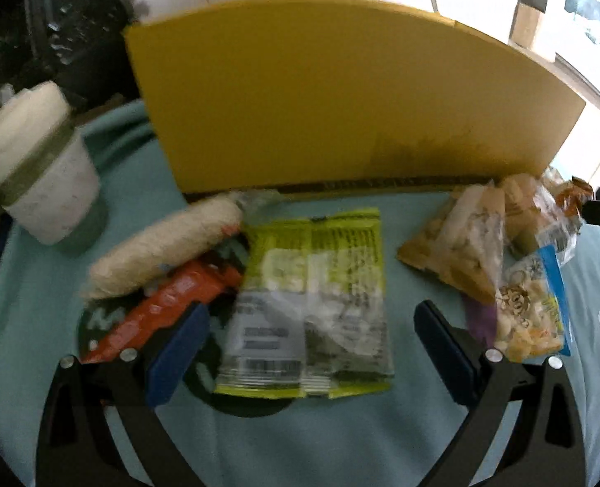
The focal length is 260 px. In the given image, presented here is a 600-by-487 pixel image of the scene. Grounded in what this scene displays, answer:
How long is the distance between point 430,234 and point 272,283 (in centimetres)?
8.6

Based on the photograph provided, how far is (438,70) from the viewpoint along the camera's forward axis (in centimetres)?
8.6

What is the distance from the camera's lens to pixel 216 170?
0.133 m

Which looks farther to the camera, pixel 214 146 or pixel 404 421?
pixel 214 146

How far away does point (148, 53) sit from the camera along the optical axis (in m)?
0.068

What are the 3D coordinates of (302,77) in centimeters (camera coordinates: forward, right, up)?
(9.1, 0.0, 7.0)

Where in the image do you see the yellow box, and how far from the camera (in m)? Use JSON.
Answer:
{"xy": [352, 100], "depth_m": 0.103}

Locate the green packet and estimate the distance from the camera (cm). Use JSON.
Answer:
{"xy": [310, 298], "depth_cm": 11.2}

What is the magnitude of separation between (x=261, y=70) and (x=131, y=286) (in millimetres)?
120

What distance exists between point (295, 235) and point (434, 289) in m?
0.085

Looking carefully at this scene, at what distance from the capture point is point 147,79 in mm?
79

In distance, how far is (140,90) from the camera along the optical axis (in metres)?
0.083

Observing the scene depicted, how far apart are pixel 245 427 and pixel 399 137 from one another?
0.550 feet

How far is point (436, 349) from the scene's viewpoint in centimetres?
8.3

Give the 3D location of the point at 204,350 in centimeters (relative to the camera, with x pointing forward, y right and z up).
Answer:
(11.4, -4.8, -5.4)

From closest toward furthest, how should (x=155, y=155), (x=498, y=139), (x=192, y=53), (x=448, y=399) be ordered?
1. (x=192, y=53)
2. (x=448, y=399)
3. (x=498, y=139)
4. (x=155, y=155)

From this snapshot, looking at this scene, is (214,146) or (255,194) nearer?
(214,146)

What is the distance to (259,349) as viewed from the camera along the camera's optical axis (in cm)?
10.4

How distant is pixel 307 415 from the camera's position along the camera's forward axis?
9.7 centimetres
